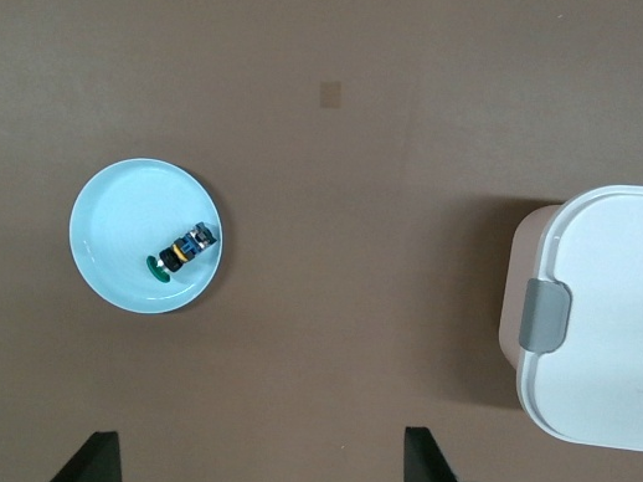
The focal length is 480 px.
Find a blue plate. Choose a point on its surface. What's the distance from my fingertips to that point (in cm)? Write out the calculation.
Where the fingertips would meet: at (265, 437), depth: about 16.4 cm
Blue plate: at (138, 205), depth: about 57.8 cm
Ahead = object depth - fingertip depth = 57.8 - 16.4 = 41.4 cm
Right of the fingertips: about -17.9 cm
Down from the fingertips: about -12.2 cm
Distance = sqrt(ahead^2 + right^2 + down^2) = sqrt(41.4^2 + (-17.9)^2 + (-12.2)^2) = 46.7 cm
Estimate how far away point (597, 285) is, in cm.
40.8
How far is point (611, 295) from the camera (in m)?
0.409
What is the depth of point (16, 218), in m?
0.592
